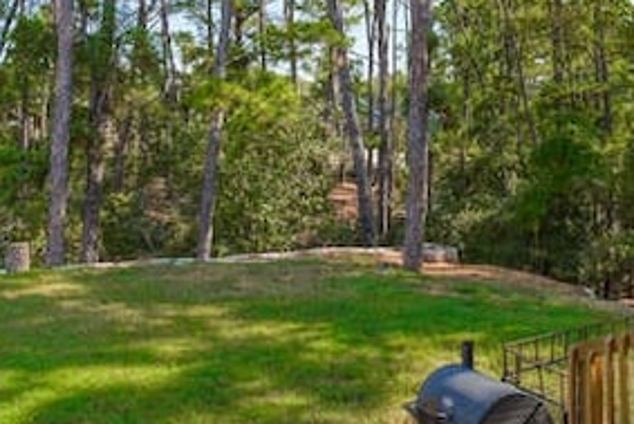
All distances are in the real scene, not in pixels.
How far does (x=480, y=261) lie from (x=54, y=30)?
31.8 feet

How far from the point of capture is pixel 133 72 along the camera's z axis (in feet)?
51.7

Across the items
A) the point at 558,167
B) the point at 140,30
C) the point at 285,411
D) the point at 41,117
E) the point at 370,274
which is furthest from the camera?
the point at 41,117

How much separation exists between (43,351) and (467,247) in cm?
976

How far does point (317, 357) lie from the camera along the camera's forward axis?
6.84 m

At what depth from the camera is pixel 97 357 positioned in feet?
22.2

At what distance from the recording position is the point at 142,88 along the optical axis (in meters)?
16.1

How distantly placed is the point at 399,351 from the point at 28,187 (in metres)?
9.14

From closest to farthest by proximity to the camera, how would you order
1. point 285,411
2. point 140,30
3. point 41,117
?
point 285,411 < point 140,30 < point 41,117

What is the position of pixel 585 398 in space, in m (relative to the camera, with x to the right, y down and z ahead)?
(1.13, 0.77, 3.25)

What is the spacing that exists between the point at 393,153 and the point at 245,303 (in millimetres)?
11741

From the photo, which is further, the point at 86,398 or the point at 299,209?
the point at 299,209

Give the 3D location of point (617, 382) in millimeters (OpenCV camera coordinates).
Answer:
(1286, 719, 3303)

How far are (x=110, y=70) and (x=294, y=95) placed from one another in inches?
142

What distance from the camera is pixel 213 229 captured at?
16.3 m

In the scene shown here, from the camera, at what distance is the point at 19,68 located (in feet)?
52.3

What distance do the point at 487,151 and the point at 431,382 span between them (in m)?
12.9

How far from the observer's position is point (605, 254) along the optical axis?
37.9ft

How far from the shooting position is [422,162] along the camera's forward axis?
38.8 feet

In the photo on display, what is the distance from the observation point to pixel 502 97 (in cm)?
1703

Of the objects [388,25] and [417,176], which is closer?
[417,176]

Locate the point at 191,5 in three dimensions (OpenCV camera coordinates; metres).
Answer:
(-3.28, -5.44, 19.84)

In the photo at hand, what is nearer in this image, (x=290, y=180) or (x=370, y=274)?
(x=370, y=274)
